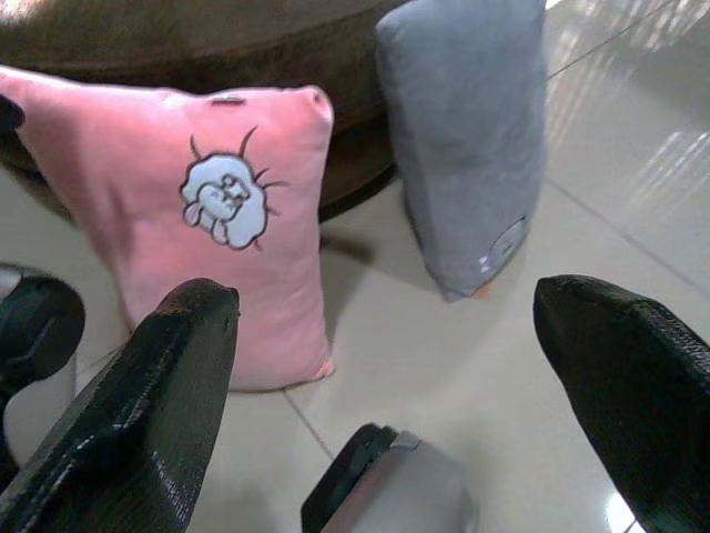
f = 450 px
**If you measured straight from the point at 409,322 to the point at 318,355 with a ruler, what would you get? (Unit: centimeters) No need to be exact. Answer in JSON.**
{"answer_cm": 15}

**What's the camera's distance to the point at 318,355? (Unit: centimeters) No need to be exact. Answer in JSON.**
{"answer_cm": 55}

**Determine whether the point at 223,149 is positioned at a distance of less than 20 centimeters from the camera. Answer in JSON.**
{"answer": false}

